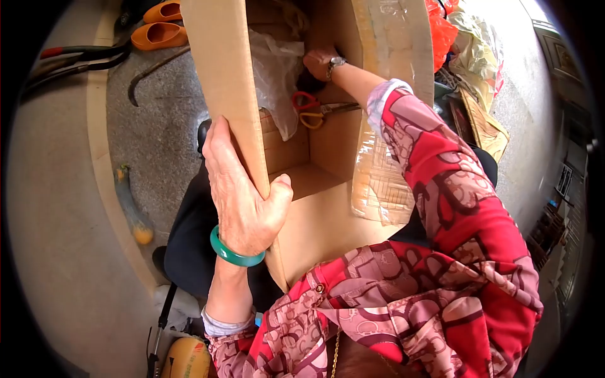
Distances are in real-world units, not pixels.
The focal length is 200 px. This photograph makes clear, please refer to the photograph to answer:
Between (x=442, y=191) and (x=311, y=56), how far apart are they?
0.349 metres

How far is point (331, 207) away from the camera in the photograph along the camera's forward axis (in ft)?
1.072

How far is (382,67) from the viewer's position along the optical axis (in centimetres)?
26.9

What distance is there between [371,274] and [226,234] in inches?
5.96

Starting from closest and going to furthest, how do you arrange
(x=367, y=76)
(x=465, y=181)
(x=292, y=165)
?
(x=465, y=181)
(x=367, y=76)
(x=292, y=165)

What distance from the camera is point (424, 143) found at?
0.161 m

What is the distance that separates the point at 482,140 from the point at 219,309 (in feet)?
2.334

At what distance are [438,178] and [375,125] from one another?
121 mm

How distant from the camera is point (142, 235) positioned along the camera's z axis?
605 millimetres

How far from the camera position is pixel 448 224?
12.9 centimetres

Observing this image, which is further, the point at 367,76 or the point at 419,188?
the point at 367,76

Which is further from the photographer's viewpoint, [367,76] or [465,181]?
[367,76]

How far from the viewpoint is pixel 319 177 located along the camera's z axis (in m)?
0.601

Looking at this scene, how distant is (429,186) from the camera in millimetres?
153

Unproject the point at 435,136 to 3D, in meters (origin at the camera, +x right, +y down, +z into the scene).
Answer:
(0.127, -0.050, 0.150)

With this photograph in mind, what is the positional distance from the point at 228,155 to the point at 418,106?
20.6cm

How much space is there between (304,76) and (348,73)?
219 millimetres

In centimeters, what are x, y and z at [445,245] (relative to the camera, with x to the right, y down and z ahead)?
(12.3, 4.9, 12.9)

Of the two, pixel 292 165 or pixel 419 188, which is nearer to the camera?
pixel 419 188

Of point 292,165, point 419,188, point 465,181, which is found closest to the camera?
point 465,181

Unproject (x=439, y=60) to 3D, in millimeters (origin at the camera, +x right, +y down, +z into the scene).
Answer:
(347, -328, 320)

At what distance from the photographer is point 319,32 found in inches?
14.79

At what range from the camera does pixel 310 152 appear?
619 millimetres
